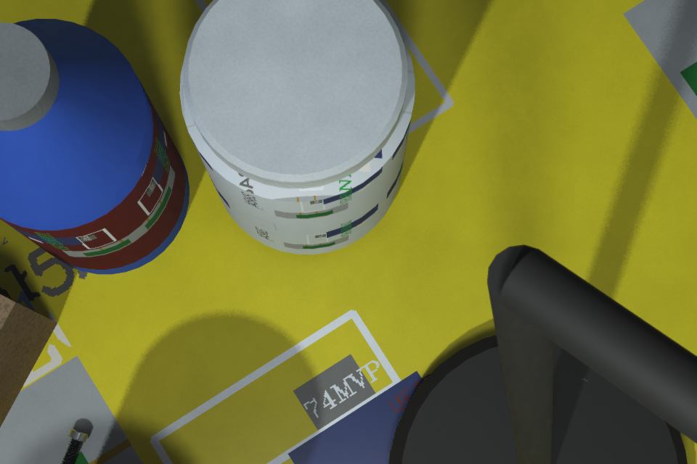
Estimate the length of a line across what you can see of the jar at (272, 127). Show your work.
Actual size ≈ 7.5 cm
Edges: (186, 127), (409, 127)
Apparent size = 409 - 186 = 223 px
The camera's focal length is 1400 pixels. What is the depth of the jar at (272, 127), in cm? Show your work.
Distance = focal length × actual size / apparent size = 1400 × 7.5 / 223 = 47.1 cm
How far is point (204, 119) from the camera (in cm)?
45.3
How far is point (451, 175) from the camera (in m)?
0.598
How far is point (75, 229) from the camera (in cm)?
48.3
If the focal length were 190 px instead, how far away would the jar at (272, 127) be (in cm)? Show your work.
Distance = focal length × actual size / apparent size = 190 × 7.5 / 223 = 6.4 cm
